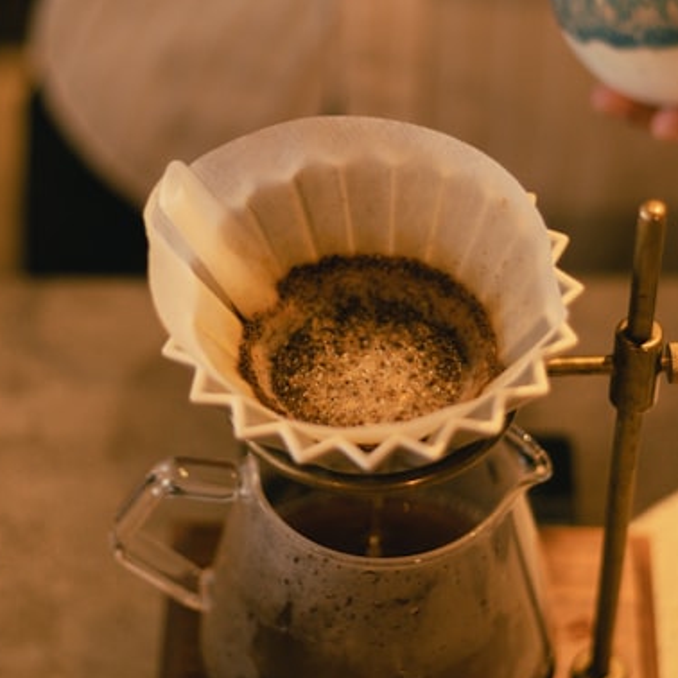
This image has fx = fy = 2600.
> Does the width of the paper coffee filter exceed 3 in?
yep
